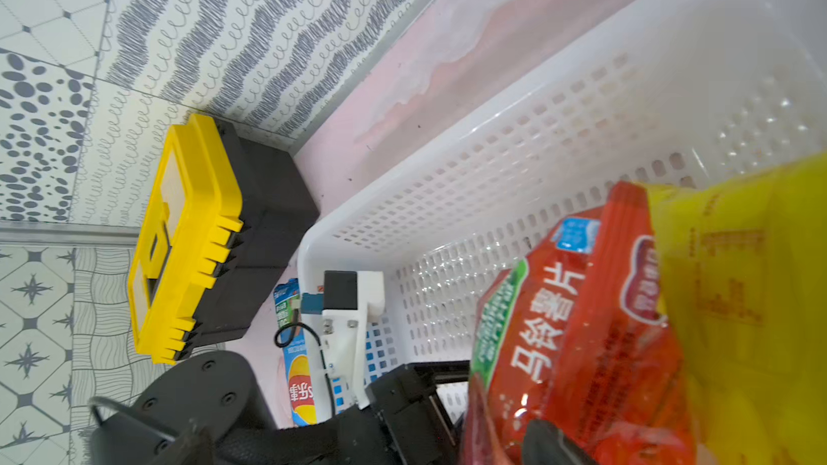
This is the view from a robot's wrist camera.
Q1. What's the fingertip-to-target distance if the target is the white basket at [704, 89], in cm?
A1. Looks like 21.7 cm.

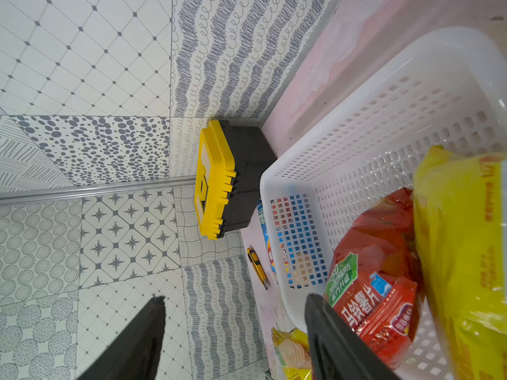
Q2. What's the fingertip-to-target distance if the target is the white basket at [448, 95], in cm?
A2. Looks like 27.1 cm.

